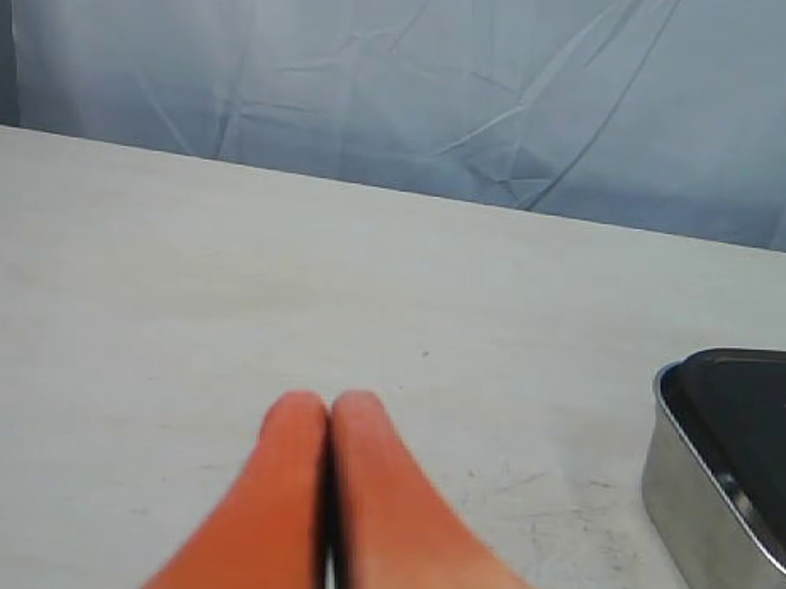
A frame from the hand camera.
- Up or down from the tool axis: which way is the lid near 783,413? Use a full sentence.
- In the gripper frame, pointing straight at the lid near 783,413 requires the gripper to move down.
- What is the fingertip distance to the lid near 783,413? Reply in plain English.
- Straight-line range from the fingertips to the lid near 783,413: 32.1 centimetres.
